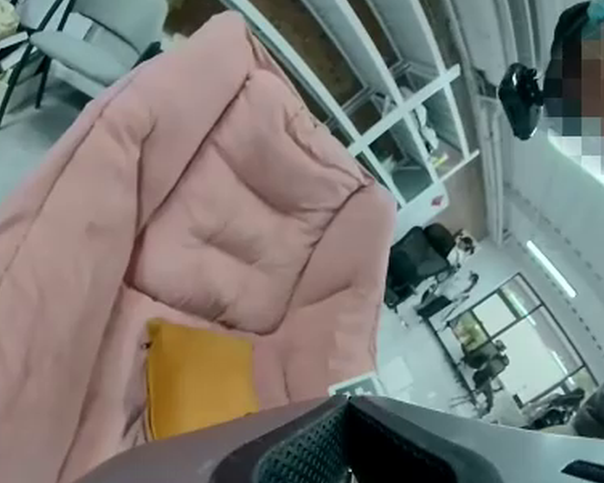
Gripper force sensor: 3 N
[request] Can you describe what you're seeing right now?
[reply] I see a tilted view of a large pink cushioned seat with a yellow pillow on it, in a bright room with white shelving, other chairs and windows in the background.
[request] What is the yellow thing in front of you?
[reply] It is a cushion.
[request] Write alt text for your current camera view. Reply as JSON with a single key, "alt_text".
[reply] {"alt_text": "Tilted view of a padded pink seat with a yellow cushion in a bright room with shelves and chairs"}
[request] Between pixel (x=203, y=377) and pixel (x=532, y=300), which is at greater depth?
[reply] pixel (x=532, y=300)
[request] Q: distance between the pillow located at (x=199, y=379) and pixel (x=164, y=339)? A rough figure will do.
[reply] 3 inches
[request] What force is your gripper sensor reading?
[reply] The gripper force sensor reads 3 N.
